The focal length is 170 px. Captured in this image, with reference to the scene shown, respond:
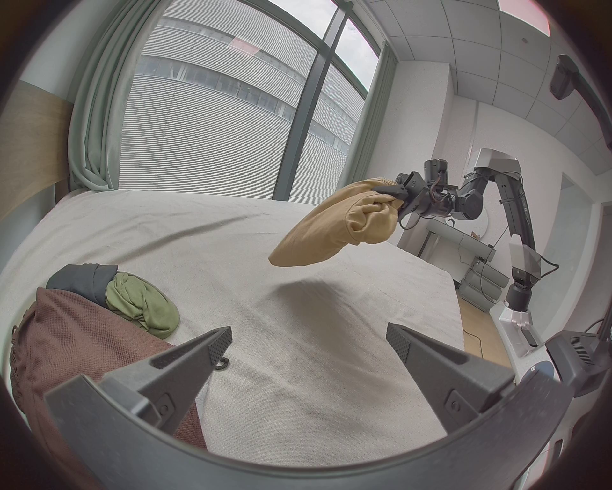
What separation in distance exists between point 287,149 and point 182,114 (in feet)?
2.985

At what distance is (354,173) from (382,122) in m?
0.882

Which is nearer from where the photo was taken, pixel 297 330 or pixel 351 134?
pixel 297 330

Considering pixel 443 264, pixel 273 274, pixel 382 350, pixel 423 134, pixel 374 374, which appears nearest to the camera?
pixel 374 374

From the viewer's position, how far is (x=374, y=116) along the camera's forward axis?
5.412 feet

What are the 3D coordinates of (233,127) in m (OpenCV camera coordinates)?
(-0.523, -0.852, 0.978)

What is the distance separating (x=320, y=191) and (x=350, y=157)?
1.767ft

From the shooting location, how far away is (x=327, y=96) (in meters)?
1.293

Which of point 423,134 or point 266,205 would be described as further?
point 423,134

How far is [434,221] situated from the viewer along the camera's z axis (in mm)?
1881

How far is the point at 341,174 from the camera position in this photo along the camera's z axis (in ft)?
6.030

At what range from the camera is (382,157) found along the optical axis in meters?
1.887

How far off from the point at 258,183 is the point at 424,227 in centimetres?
232.5

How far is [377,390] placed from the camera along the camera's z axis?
7.59 inches

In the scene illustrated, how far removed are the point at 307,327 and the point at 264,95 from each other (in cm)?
153.0

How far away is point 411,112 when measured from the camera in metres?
1.513

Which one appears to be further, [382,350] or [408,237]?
[408,237]

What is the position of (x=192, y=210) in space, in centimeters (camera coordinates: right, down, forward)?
(-49.3, -15.3, 62.1)

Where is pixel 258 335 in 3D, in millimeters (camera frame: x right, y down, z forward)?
(-78, 146, 244)

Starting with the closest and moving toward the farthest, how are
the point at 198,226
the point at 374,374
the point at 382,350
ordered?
the point at 374,374
the point at 382,350
the point at 198,226

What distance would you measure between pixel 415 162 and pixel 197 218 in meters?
2.245

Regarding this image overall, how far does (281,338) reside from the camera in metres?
0.252

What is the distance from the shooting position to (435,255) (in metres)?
2.133
